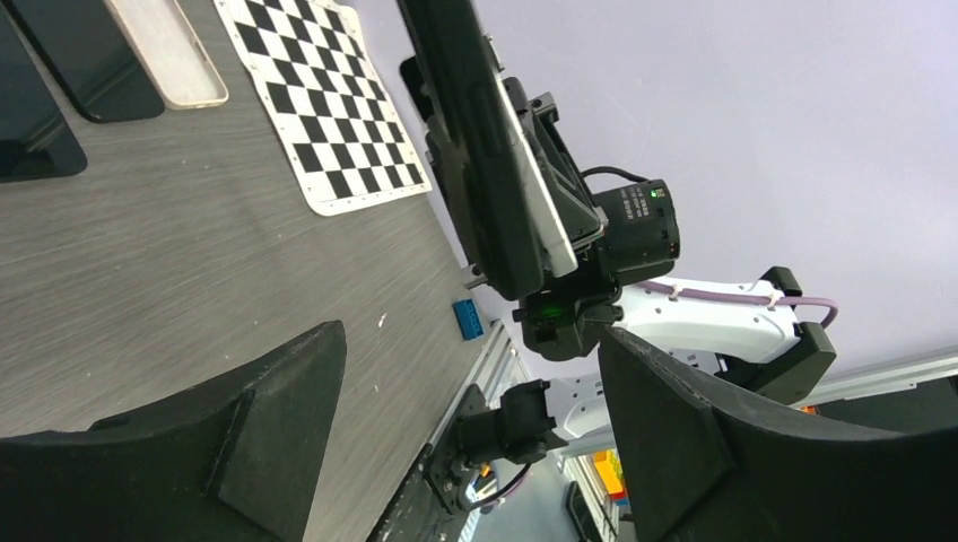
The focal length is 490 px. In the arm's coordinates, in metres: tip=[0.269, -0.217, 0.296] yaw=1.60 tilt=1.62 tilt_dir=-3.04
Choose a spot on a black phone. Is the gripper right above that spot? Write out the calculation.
Black phone: pixel (41, 153)
Where the gripper would land: (468, 331)
Offset right in the image ~ -0.112 m
Offset up in the image ~ 0.190 m
Image right, in the arm's axes = (cos(yaw), sin(yaw)) = (cos(1.60), sin(1.60)) = (-0.029, 1.000)
Image up, in the arm's axes = (-sin(yaw), cos(yaw)) = (-1.000, -0.029)
Move = offset right * image right + offset up * image up = -0.112 * (-0.029, 1.000) + 0.190 * (-1.000, -0.029) = (-0.187, -0.118) m
New position = tip + move = (0.269, -0.217) + (-0.187, -0.118) = (0.082, -0.335) m
Length of the move = sqrt((-0.187)**2 + (-0.118)**2) = 0.221 m
Lined up (within 0.02 m)? 0.221 >= 0.02, so no
